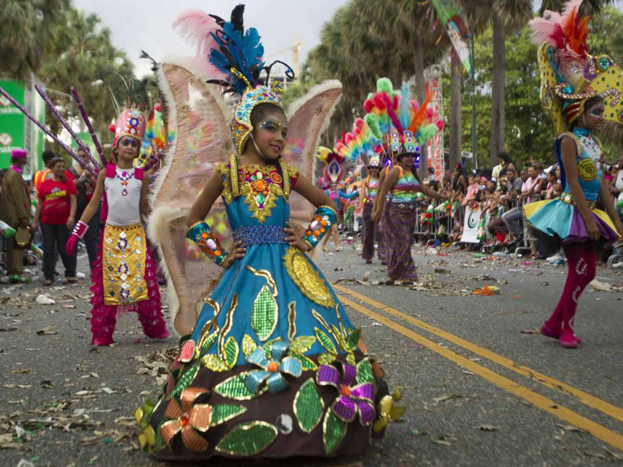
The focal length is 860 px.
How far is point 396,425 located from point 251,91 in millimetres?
1897

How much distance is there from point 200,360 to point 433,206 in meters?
20.5

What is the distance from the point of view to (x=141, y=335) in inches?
305

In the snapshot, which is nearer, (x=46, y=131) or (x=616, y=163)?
(x=46, y=131)

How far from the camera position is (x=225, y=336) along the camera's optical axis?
381 centimetres

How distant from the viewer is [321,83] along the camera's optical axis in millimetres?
5441

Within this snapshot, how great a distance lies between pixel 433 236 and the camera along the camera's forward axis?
24406 mm

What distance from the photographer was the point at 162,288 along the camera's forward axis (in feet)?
38.1

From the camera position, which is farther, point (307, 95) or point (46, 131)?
point (46, 131)

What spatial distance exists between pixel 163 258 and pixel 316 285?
1911 mm

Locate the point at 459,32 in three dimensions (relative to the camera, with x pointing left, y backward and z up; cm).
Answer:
(-499, -2902, 679)

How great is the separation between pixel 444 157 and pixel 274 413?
51189mm

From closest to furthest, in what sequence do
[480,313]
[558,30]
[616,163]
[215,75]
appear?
[215,75] → [558,30] → [480,313] → [616,163]

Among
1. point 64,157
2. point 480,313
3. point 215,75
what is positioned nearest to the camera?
point 215,75

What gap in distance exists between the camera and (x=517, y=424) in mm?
4277

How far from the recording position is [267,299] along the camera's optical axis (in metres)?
3.93

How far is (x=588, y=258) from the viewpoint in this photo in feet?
21.7

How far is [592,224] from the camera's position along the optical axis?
21.1 feet

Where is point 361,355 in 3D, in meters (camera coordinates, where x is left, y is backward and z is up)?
(-0.23, -3.91, -0.55)

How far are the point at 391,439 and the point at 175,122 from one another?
97.5 inches

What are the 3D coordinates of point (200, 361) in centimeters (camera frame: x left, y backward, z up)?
(49, -376, -56)

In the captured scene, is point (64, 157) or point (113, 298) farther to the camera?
point (64, 157)

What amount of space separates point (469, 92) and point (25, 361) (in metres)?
63.7
